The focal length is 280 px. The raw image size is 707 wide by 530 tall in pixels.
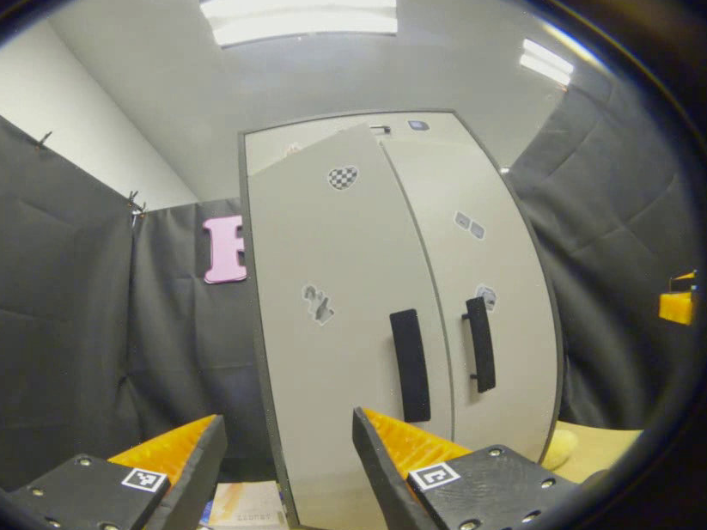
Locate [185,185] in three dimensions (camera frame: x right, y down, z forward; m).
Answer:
(-1.507, -0.882, 2.102)

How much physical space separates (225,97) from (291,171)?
162.1 cm

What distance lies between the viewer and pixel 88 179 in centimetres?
68.1

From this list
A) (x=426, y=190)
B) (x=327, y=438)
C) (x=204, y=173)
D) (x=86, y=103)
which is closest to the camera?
(x=327, y=438)

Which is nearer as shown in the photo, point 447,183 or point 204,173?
point 447,183

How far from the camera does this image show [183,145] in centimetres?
175.4

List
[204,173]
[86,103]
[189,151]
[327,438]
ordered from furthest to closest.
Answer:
1. [204,173]
2. [189,151]
3. [86,103]
4. [327,438]

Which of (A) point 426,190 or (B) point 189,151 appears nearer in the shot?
(A) point 426,190

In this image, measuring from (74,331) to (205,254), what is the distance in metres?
0.61

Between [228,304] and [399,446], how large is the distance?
0.91 metres

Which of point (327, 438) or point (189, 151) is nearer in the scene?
point (327, 438)

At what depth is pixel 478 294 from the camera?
41.1 centimetres

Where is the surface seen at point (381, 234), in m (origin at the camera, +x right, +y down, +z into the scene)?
(0.047, -0.054, 0.441)

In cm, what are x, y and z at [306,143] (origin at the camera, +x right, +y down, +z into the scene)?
(-8.4, -29.3, 52.3)

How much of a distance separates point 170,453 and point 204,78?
80.11 inches

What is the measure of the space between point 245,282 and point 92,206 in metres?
0.75

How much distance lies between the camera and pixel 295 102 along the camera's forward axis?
1.64m

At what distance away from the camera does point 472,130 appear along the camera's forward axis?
0.56m

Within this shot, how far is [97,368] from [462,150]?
123.3cm

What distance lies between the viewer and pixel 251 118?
170.3cm

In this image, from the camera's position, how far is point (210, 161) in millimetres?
2048

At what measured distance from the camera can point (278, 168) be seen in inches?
19.51

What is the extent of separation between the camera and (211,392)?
2.362 ft
